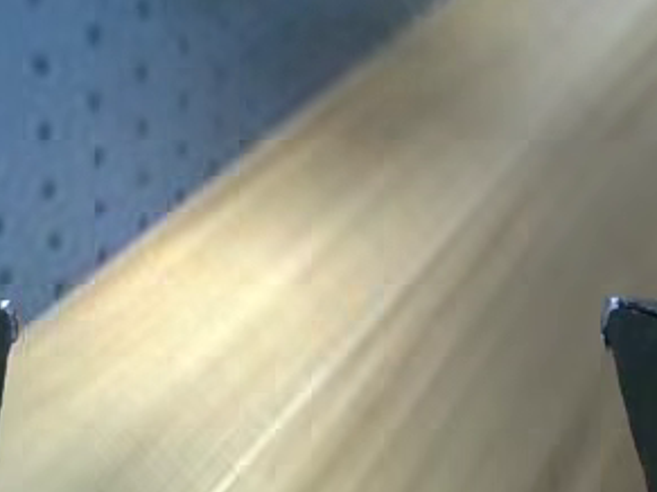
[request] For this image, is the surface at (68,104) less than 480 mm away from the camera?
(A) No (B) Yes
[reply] B
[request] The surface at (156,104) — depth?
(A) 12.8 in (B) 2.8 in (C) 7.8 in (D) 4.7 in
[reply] A
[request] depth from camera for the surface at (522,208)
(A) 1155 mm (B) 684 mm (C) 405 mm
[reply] C
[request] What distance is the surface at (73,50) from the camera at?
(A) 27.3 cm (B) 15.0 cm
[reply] A
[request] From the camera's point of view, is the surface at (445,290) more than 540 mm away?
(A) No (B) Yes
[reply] A
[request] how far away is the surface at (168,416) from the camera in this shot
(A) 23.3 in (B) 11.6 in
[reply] B
